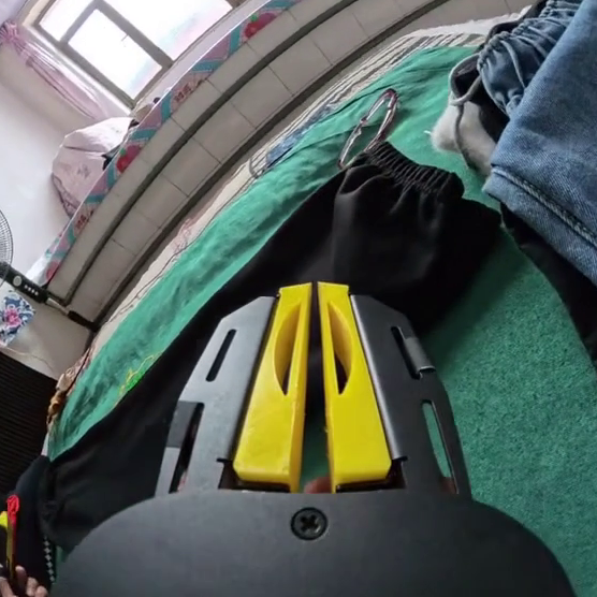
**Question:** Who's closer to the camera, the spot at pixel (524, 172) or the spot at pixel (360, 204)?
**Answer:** the spot at pixel (524, 172)

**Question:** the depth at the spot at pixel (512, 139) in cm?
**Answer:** 12.5 cm

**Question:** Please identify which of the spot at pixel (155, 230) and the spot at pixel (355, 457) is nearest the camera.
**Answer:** the spot at pixel (355, 457)

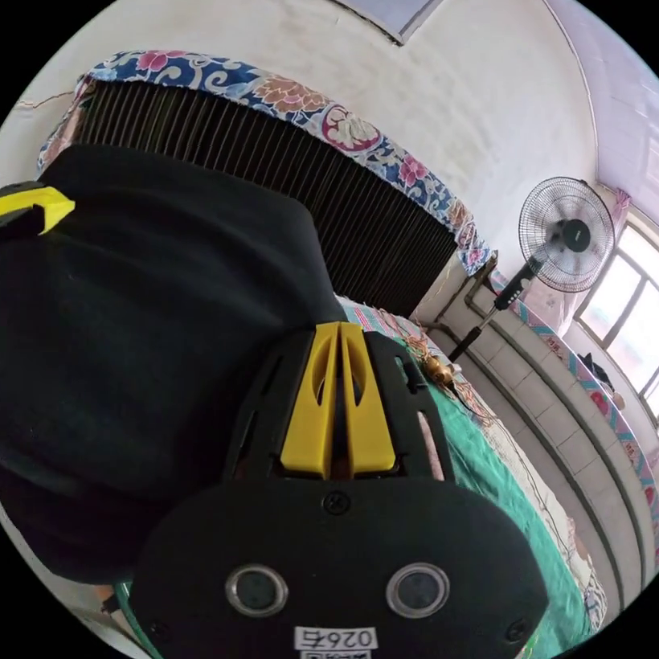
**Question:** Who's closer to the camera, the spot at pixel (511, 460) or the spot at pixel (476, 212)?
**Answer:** the spot at pixel (511, 460)

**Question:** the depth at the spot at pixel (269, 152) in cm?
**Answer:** 39.5 cm

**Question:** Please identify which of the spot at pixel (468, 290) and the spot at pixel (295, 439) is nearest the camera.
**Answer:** the spot at pixel (295, 439)

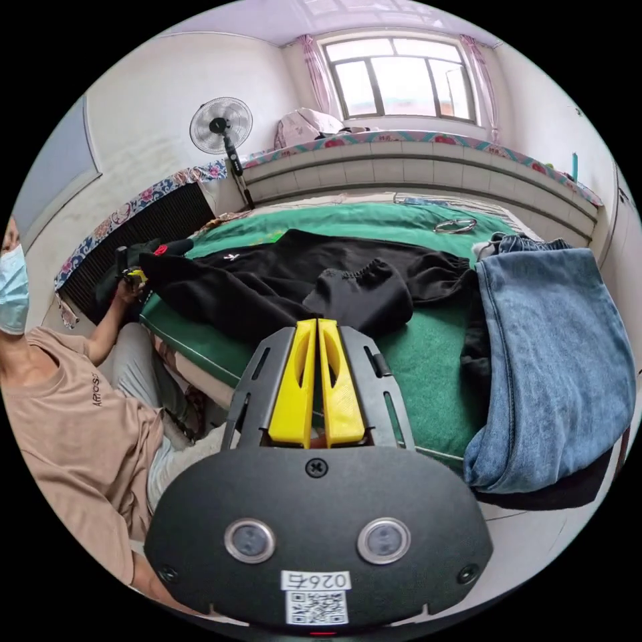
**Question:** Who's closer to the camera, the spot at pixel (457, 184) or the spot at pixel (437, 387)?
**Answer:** the spot at pixel (437, 387)

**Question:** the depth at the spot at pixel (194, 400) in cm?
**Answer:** 64.0 cm

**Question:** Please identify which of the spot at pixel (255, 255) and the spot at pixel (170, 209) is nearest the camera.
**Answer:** the spot at pixel (255, 255)

